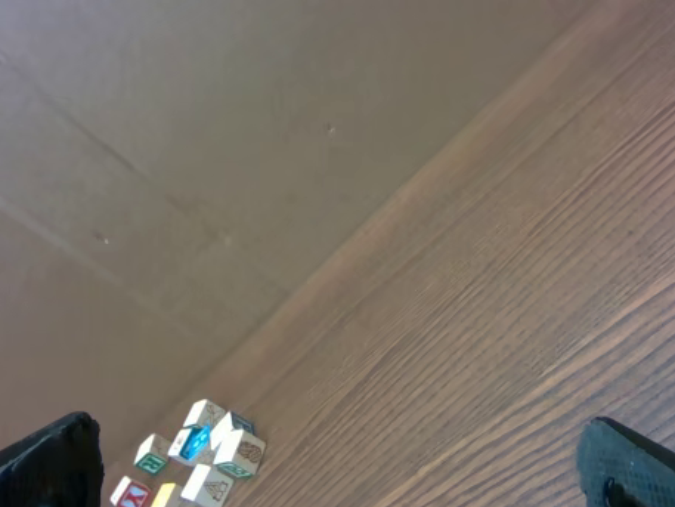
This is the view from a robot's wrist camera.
how much further forward from fingertips to the white acorn cube at (208, 485)
Use a full sentence. Along the gripper's pointing direction, the white acorn cube at (208, 485) lies ahead of the fingertips by 23.4 centimetres.
In the camera's picture, would you move the gripper up or down to point at the white acorn cube at (208, 485)? Use a full sentence. To be aimed dead at the white acorn cube at (208, 485), I should move in my camera view down.
Can you see if the white acorn cube at (208, 485) is left of the fingertips? True or false? true
